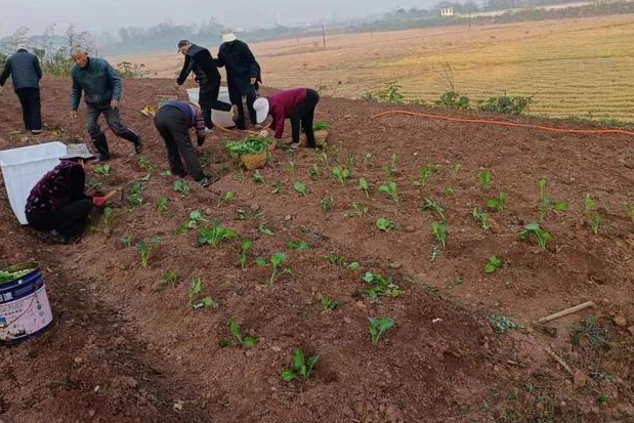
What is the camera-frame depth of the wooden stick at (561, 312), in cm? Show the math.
Opposite edges: (534, 324), (594, 302)
Actual size across the line of sight ~ 41.5 cm
Size in pixels = sqrt((594 - 534)**2 + (324 - 302)**2) = 64 px
Focal length ~ 530 px
Depth = focal length * actual size / size in pixels = 530 * 41.5 / 64 = 343.7 cm
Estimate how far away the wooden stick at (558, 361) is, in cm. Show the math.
Opposite edges: (546, 347), (573, 375)
Actual size across the line of sight ~ 22.9 cm
Size in pixels = sqrt((573 - 546)**2 + (375 - 347)**2) = 39 px
Depth = focal length * actual size / size in pixels = 530 * 22.9 / 39 = 311.2 cm
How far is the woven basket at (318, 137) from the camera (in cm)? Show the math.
Opposite edges: (301, 137), (328, 137)
Actual size across the line of sight ~ 36.9 cm
Size in pixels = 328 - 301 = 27 px
Depth = focal length * actual size / size in pixels = 530 * 36.9 / 27 = 724.3 cm
